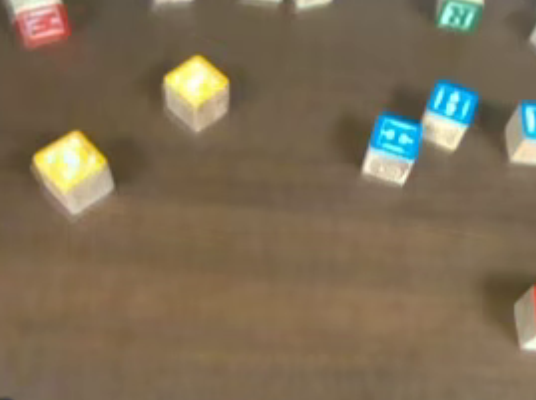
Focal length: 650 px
To push the blue block at column 455, row 102 toward the cube at column 198, row 86, should I put my hand on the right or left side of the blue block at column 455, row 102, as seen from the camera?
[A] right
[B] left
-> [A] right
Trimming a strip off just one side edge, which side, right or left, would you crop to cut out the cube at column 198, row 86 but keep the blue block at column 455, row 102?
[A] left
[B] right
-> [A] left
